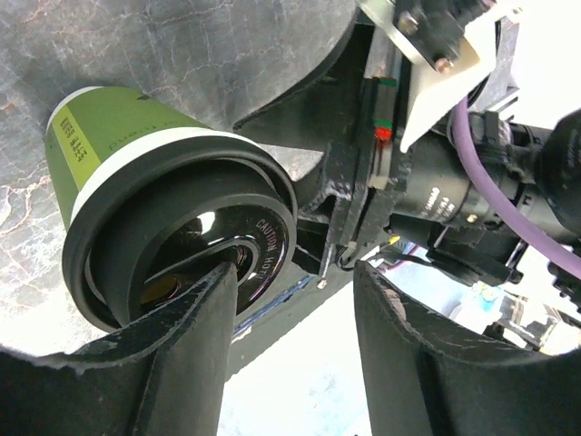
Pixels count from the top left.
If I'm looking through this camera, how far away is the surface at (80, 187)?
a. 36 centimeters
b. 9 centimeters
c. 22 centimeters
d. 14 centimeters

d

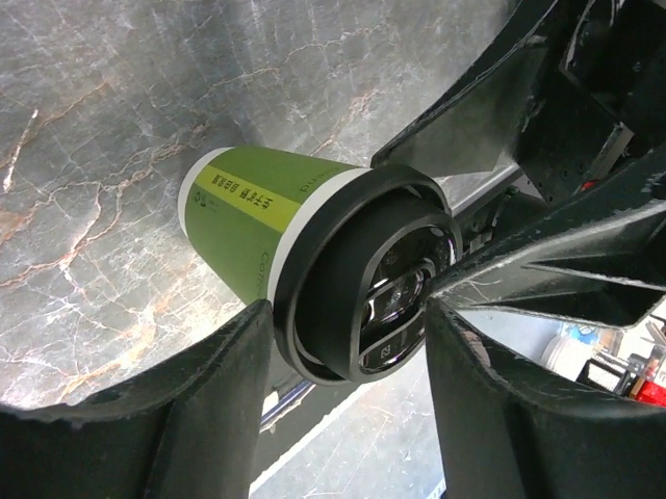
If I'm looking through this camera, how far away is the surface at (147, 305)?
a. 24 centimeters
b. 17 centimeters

a

